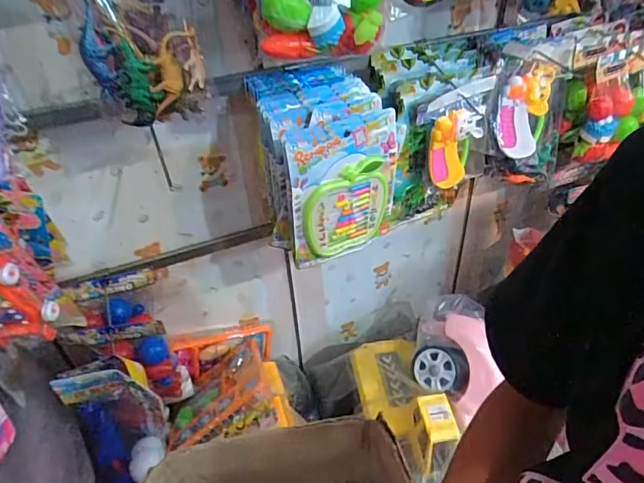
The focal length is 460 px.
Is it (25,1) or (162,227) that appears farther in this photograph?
(162,227)

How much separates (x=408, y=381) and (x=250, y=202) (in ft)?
2.082

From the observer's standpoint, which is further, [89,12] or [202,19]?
[202,19]

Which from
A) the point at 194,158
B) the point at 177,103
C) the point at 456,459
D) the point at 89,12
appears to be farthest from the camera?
the point at 194,158

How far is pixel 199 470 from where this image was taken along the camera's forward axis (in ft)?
2.069

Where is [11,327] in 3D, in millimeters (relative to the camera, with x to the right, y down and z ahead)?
(-498, 138, 779)

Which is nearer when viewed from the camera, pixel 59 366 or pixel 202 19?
pixel 202 19

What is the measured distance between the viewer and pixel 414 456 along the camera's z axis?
1.139 m

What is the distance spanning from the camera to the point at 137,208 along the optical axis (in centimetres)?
105.4

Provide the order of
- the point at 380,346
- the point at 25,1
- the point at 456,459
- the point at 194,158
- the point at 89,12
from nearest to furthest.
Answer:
the point at 456,459, the point at 89,12, the point at 25,1, the point at 194,158, the point at 380,346

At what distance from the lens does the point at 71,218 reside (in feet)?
3.310

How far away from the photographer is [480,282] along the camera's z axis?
1.742 metres

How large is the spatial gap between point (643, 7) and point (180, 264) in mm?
1280

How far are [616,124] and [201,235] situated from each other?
101.4 centimetres

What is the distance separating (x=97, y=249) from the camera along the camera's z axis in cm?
107.3

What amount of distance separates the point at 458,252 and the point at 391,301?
0.293m

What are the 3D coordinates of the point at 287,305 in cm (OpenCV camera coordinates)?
(-10.3, 19.4, 141.9)

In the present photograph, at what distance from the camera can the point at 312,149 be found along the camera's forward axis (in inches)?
29.71

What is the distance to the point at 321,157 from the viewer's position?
774mm

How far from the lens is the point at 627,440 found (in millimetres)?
242

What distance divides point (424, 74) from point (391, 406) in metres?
0.830

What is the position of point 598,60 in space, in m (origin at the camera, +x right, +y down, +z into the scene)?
(0.605, -0.398, 0.980)

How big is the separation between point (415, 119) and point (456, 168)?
0.563ft
